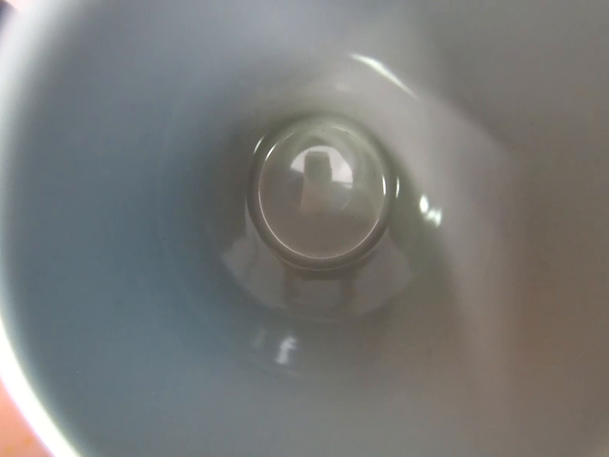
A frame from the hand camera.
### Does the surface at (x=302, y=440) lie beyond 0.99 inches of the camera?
yes

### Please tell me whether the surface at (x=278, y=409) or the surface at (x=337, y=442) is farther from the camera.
the surface at (x=278, y=409)

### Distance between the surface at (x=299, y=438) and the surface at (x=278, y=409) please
approximately 1.4 inches

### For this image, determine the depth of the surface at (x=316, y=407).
approximately 2.8 inches

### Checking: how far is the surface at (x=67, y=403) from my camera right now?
approximately 2.0 inches

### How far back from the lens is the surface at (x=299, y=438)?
approximately 2.4 inches

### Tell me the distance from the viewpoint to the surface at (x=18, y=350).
approximately 1.7 inches

